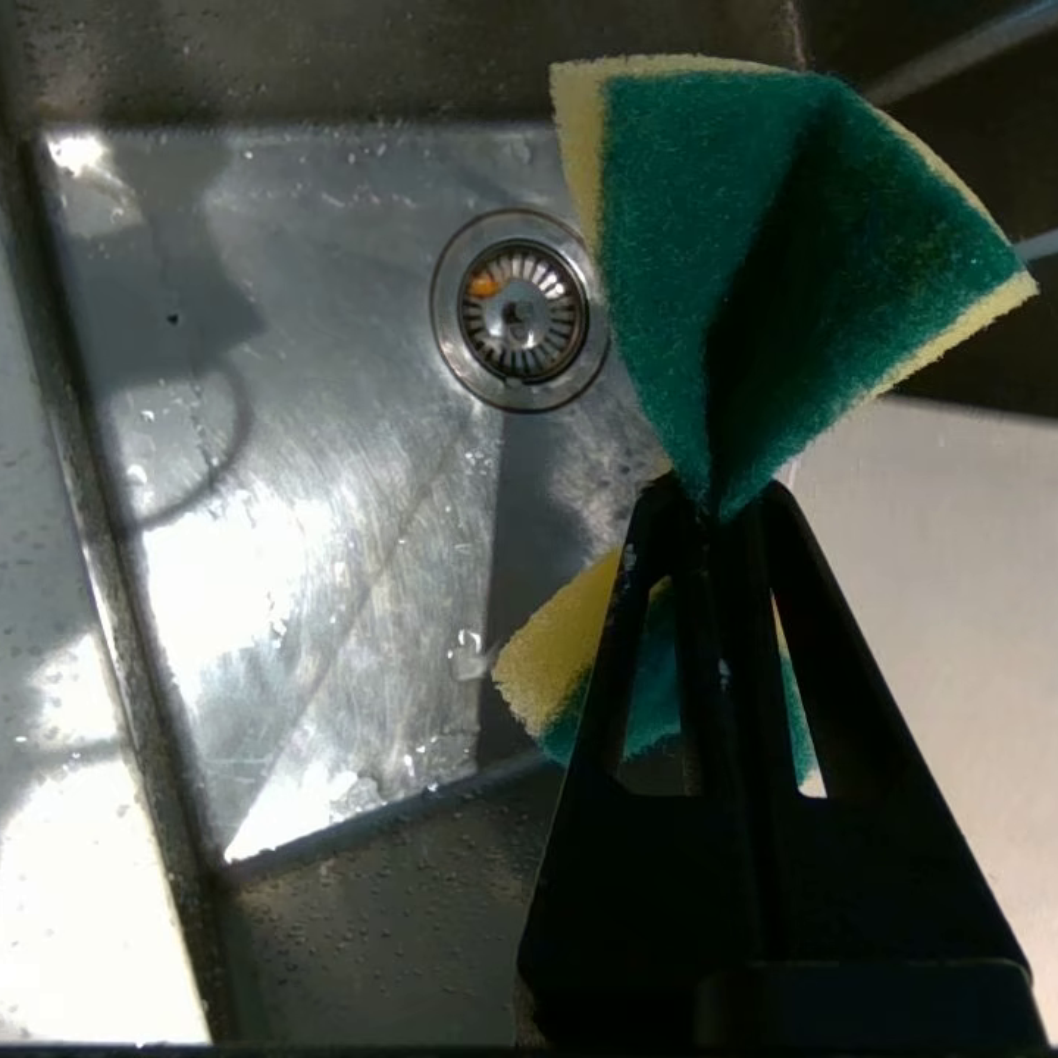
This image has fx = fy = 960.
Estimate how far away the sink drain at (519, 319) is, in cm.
51.5
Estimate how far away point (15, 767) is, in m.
0.254
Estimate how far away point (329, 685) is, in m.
0.494
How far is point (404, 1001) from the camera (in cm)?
39.1
